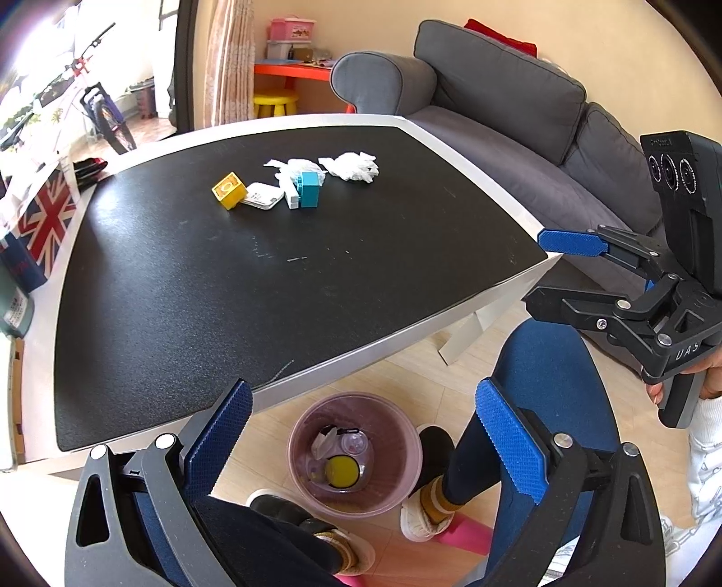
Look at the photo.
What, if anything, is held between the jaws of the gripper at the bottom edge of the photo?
The gripper at the bottom edge is not holding anything.
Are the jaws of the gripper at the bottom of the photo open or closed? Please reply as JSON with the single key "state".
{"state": "open"}
Which one is less deep in the scene, the translucent pink bin at (x=354, y=454) or the black table at (x=189, y=289)? Reply in plain English.
I'd say the black table.
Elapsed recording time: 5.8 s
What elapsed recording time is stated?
5.8 s
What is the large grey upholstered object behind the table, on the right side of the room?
It is a sofa.
Of the yellow block at (x=229, y=190) and the grey sofa at (x=519, y=117), which has the smaller depth? Reply in plain English.
The yellow block, I think.
